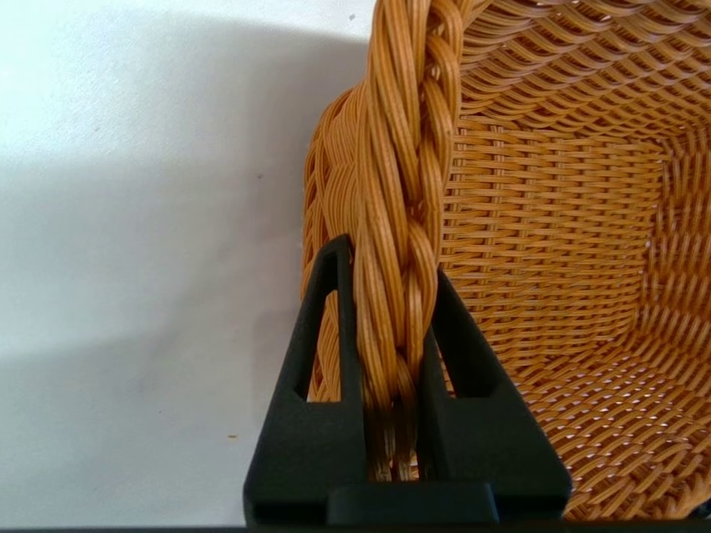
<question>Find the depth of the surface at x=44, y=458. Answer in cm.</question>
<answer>about 13.6 cm</answer>
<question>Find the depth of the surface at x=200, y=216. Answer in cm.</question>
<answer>about 14.8 cm</answer>
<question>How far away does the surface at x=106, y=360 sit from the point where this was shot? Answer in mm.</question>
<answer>about 140 mm</answer>
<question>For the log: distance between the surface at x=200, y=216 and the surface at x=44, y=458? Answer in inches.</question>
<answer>about 3.3 in</answer>
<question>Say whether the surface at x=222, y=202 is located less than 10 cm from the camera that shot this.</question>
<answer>no</answer>
